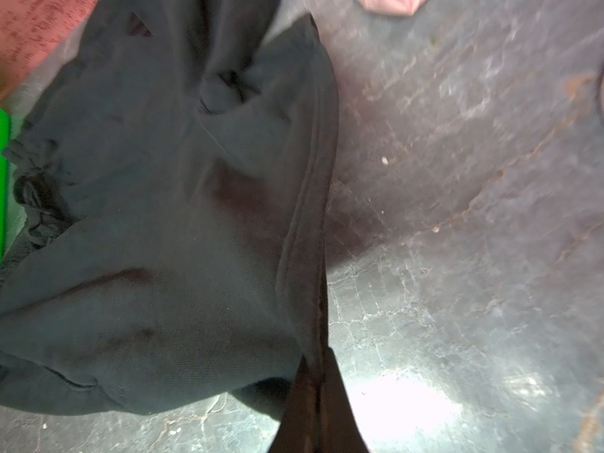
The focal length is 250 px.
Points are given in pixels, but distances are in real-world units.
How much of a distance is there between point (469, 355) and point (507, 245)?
0.074m

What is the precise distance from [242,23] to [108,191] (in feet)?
0.800

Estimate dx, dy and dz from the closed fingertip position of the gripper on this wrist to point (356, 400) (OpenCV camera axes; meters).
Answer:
(0.039, 0.076, 0.100)

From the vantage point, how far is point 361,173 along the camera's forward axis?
0.698 ft

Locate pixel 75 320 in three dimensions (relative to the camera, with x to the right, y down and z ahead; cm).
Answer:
(-22.5, 8.8, 26.5)

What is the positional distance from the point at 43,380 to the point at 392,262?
360 mm

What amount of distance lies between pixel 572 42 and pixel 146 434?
0.484m

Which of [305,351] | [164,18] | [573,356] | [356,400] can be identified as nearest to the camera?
[305,351]

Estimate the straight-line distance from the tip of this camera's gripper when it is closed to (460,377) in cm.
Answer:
13.7

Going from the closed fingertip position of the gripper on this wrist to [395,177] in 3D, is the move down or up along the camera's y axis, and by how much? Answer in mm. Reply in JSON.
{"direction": "up", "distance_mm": 85}

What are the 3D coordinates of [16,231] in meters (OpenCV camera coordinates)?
(-0.464, 0.008, 0.435)

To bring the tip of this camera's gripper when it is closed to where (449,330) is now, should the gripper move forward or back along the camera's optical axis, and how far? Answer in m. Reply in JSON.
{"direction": "forward", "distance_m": 0.080}

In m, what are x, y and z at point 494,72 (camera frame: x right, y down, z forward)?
(0.143, -0.107, 0.180)

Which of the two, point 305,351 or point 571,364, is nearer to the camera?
point 305,351

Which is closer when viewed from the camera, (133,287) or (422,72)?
(422,72)

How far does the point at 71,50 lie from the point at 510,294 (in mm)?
670

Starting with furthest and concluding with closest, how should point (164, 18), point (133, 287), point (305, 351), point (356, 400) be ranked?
point (164, 18)
point (133, 287)
point (356, 400)
point (305, 351)

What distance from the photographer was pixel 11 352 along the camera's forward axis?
283 millimetres

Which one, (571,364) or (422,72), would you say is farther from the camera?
(422,72)

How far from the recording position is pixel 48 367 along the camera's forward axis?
26.9 cm

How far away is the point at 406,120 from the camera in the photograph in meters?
0.202

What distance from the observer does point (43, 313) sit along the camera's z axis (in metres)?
0.284

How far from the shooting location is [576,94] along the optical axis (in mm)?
159

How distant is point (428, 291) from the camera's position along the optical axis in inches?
7.21

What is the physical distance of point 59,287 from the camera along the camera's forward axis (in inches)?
11.96

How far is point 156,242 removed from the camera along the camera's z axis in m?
0.262

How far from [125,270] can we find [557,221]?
367 millimetres
